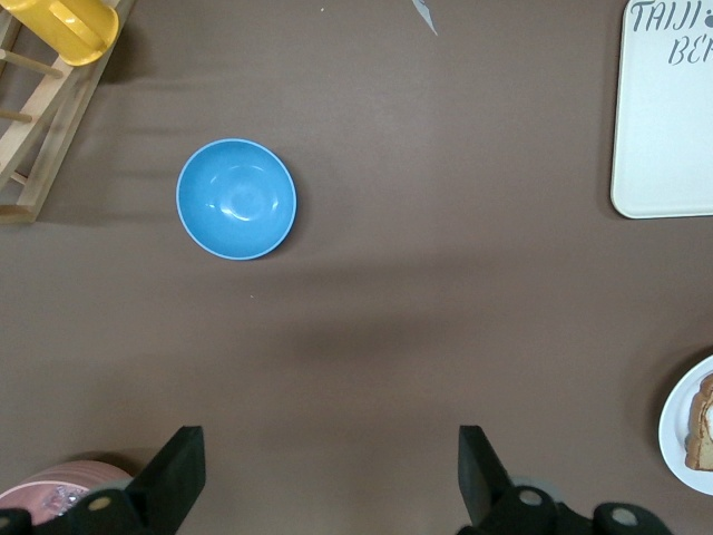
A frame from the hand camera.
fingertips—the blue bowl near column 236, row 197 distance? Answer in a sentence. Measured at the fingertips, my distance to the blue bowl near column 236, row 197 is 410 mm.
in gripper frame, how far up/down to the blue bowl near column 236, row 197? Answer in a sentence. The up/down move of the end effector in its own frame that lines it up with the blue bowl near column 236, row 197 is 121 mm up.
